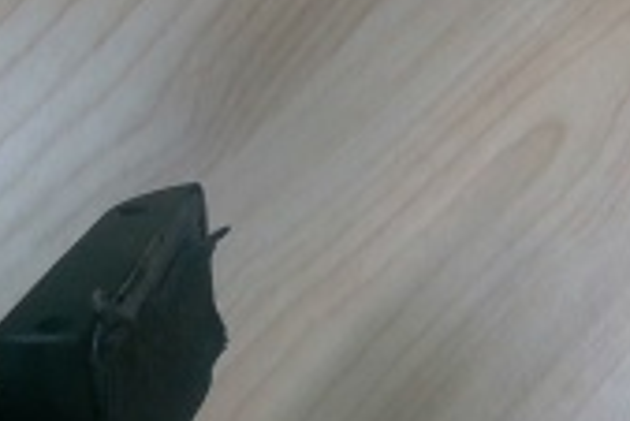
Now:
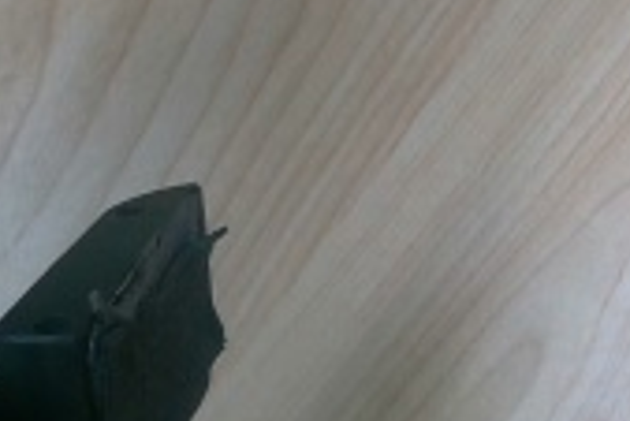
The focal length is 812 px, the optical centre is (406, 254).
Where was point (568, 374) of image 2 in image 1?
[584, 158]
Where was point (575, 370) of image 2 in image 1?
[591, 155]
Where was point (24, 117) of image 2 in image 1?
out of view
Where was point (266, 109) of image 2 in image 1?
out of view
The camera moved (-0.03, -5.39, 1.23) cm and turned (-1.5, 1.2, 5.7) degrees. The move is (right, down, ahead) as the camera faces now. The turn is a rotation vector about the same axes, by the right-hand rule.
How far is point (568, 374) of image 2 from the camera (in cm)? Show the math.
Same point in image 1: (584, 158)
Lens distortion: small
Corrected for the turn = (584, 158) rotated by (1.5, -1.2, -5.7) degrees = (555, 120)
Shift in y = 120 - 374 = -254 px
Pixels from centre = 120 - 254 = -134 px
Depth = (focal length * move down - pixels from centre * move ahead) / shift = (812 * (-5.39) - (-134) * 1.23) / (-254) = (-4376.68 - (-164.82)) / (-254) = -4211.86 / (-254) = 16.6 cm
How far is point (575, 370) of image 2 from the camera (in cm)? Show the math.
Same point in image 1: (591, 155)
Lens distortion: small
Corrected for the turn = (591, 155) rotated by (1.5, -1.2, -5.7) degrees = (562, 117)
Shift in y = 117 - 370 = -253 px
Pixels from centre = 117 - 254 = -137 px
Depth = (focal length * move down - pixels from centre * move ahead) / shift = (812 * (-5.39) - (-137) * 1.23) / (-253) = (-4376.68 - (-168.51)) / (-253) = -4208.17 / (-253) = 16.6 cm
